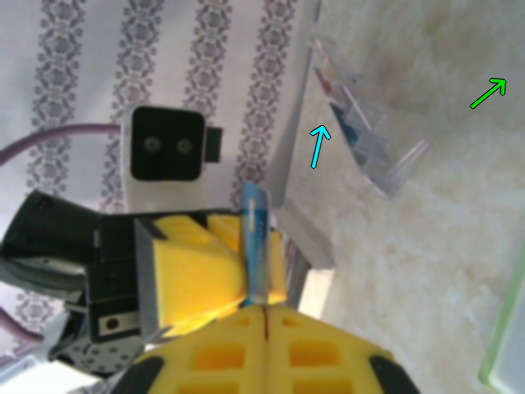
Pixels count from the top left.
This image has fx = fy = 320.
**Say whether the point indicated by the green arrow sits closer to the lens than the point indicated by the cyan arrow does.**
Yes.

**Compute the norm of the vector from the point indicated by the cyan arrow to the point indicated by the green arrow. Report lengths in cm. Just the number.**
32.0

